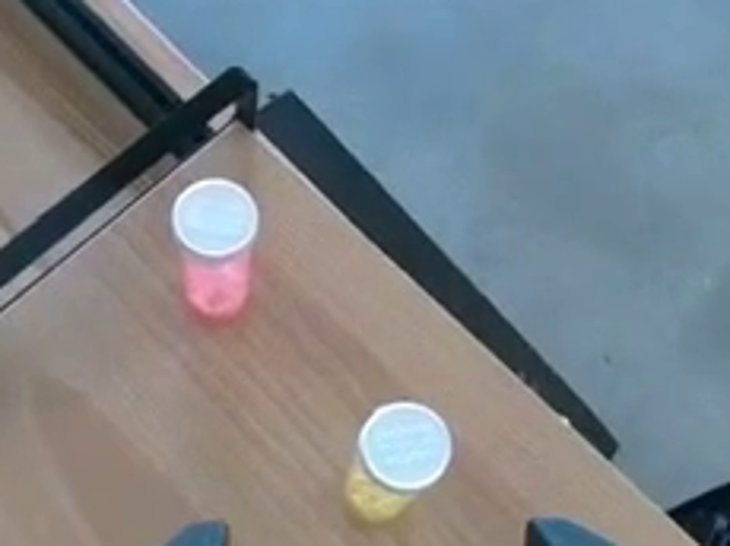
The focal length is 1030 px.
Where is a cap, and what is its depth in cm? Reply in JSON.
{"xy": [407, 436], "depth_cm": 30.1}
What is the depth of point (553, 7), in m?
1.623
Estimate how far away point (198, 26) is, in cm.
157.8
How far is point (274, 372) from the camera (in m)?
0.372
